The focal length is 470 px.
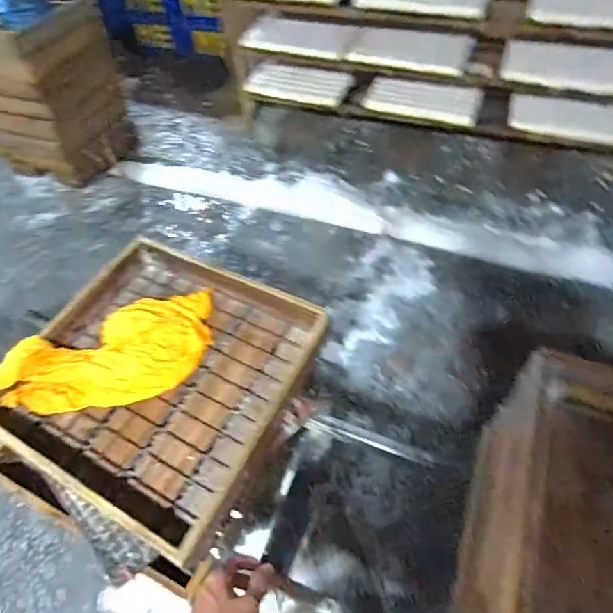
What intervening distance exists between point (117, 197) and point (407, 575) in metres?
2.095

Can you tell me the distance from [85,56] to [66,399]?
197.1cm

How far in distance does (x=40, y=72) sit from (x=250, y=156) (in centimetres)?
110.5

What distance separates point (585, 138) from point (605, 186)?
9.13 inches

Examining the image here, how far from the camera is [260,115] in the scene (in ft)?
8.523

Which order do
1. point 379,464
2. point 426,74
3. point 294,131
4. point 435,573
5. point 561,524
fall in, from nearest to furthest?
point 561,524, point 435,573, point 379,464, point 426,74, point 294,131

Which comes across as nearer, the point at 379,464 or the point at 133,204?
the point at 379,464

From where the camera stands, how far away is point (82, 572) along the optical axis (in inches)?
53.57

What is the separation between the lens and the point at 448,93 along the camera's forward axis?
7.266ft

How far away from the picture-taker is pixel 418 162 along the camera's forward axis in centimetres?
241.3

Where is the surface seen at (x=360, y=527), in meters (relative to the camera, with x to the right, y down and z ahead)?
(0.161, 0.671, 1.468)

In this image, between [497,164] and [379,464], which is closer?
[379,464]

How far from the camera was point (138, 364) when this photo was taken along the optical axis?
992 millimetres

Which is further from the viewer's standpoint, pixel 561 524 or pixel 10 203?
pixel 10 203

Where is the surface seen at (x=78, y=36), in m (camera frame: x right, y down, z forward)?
(-1.096, -1.296, 2.136)

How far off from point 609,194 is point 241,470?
2.101m

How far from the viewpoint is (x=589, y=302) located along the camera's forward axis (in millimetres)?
1859

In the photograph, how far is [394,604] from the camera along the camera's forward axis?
1349 mm

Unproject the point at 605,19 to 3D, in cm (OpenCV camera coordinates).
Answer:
(113.9, -110.0, 182.1)

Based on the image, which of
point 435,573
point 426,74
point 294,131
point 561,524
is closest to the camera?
point 561,524

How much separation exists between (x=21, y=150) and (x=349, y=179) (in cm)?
172.2

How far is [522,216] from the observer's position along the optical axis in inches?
86.89

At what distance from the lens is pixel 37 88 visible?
209.3 centimetres
